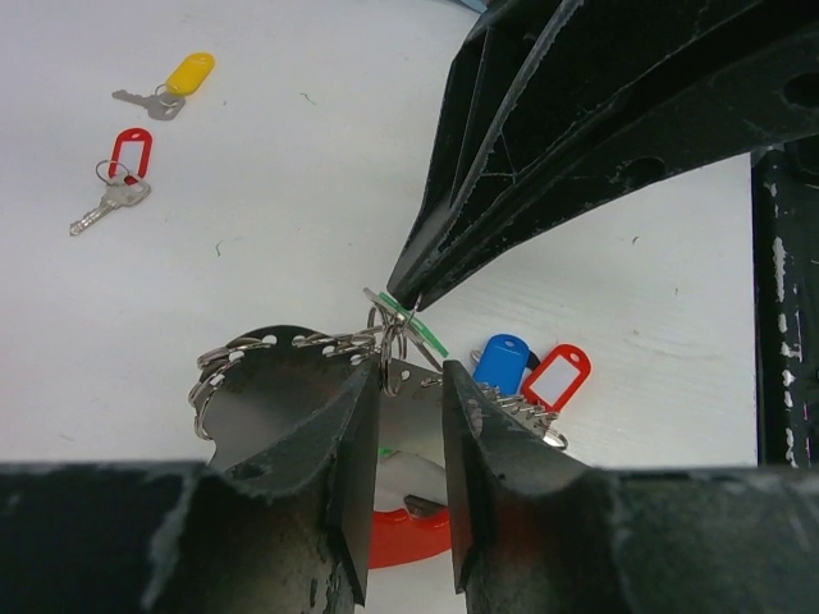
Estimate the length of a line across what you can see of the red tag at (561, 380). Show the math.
Physical size ≈ 2.1 cm
Edges: (542, 364), (575, 392)
Size in pixels = √((575 − 542)² + (392 − 364)²) = 43 px
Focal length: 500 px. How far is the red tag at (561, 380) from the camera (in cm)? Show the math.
Depth = focal length × physical size / size in pixels = 500 × 2.1 / 43 = 24.4 cm
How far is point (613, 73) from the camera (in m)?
0.088
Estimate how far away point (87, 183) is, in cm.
31.2
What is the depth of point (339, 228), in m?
0.300
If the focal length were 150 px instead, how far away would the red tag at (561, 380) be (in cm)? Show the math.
Depth = focal length × physical size / size in pixels = 150 × 2.1 / 43 = 7.3 cm
